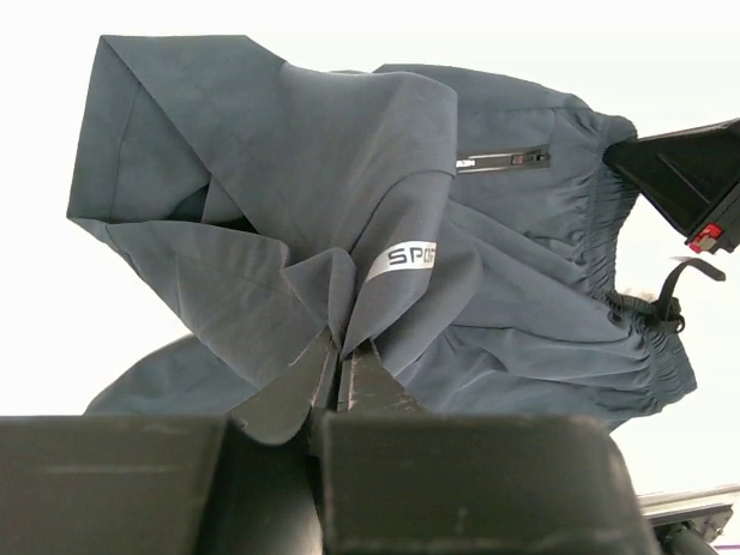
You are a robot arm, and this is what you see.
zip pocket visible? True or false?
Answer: True.
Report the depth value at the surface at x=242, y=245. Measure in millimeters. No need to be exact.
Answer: 233 millimetres.
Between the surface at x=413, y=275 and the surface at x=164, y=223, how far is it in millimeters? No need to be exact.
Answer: 163 millimetres.
